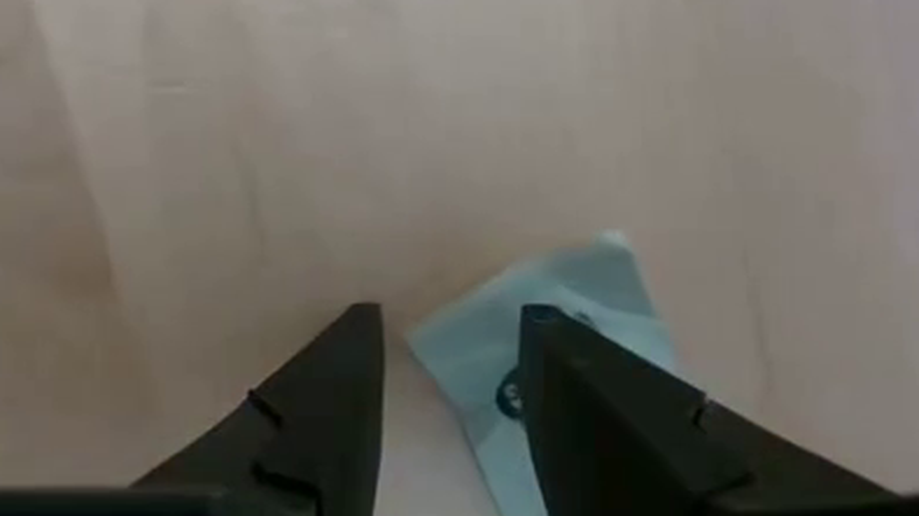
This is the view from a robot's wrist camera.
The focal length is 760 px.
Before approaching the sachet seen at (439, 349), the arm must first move 0.0 inches left and 0.3 inches down.
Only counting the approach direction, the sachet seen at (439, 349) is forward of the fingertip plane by 0.3 inches.
